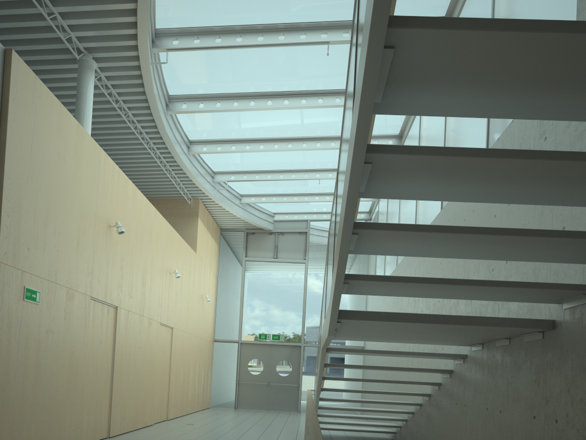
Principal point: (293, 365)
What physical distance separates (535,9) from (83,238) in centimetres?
542

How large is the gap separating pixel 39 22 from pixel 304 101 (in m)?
4.40

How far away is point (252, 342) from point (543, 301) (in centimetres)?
1237

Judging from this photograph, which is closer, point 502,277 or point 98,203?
point 502,277

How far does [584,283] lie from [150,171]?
32.3 ft

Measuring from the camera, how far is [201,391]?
13864mm

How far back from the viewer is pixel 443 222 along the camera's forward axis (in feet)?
21.1

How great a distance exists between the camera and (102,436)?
7.29 m

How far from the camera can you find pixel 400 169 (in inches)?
81.9

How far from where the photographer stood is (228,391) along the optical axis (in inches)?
602

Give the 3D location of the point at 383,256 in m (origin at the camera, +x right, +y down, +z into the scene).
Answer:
(2.26, -2.74, 12.20)

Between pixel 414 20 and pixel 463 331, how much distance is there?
2.61 meters

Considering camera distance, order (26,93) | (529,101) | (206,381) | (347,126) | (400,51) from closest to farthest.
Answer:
1. (400,51)
2. (529,101)
3. (347,126)
4. (26,93)
5. (206,381)

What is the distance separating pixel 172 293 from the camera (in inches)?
413

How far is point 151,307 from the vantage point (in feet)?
30.0

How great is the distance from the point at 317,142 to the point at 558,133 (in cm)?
758

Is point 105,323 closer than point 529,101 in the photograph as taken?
No

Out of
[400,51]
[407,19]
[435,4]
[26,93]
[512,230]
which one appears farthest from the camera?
[435,4]

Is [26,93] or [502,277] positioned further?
[26,93]

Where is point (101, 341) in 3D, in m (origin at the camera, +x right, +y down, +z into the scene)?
(-2.80, -0.36, 7.08)

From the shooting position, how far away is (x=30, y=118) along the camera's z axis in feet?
16.5

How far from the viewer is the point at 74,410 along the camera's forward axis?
632 centimetres

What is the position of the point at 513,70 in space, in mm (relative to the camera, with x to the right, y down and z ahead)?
(741, -992, 1637)
